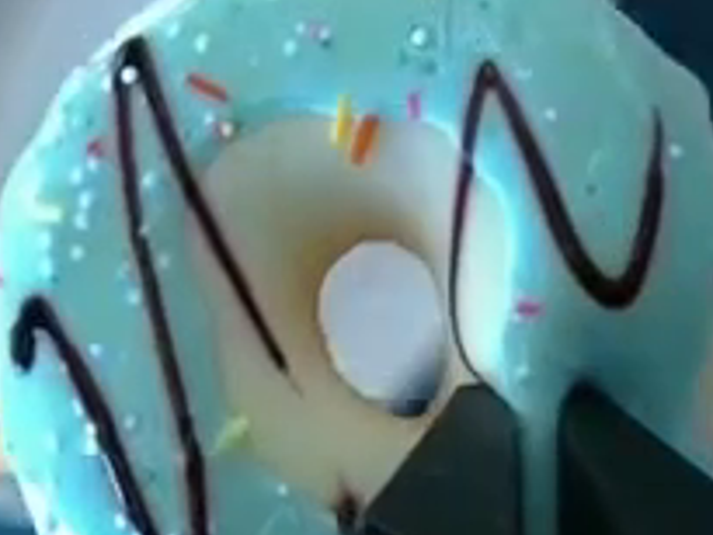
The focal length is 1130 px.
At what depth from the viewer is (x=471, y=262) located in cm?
11.0

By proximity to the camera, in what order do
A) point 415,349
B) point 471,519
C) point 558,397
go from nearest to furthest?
point 471,519, point 558,397, point 415,349

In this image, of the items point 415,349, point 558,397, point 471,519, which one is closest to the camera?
point 471,519

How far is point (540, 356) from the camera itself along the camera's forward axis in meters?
0.104

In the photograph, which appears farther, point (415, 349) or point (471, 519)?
point (415, 349)

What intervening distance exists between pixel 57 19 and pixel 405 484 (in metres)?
0.222

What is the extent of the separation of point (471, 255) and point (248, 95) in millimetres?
28

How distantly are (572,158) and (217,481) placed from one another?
4.7 cm

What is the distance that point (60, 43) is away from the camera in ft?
0.908

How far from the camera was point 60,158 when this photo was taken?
118 mm

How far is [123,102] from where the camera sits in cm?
11.7

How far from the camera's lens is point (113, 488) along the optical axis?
0.114 m

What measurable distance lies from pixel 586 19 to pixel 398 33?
19 mm

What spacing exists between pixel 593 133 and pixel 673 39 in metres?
0.140

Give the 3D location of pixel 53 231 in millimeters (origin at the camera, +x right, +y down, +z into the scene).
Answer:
(-30, -4, 117)

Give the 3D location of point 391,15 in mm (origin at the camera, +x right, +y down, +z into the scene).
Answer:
(4, -25, 112)

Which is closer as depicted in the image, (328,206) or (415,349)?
(328,206)

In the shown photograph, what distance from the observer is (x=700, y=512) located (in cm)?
7.7

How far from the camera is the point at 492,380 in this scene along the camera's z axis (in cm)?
10.6

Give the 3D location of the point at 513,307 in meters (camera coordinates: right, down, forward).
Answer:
(0.015, 0.004, 0.105)

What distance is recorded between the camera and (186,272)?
0.115 meters

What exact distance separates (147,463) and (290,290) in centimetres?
2.3

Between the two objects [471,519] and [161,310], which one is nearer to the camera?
[471,519]
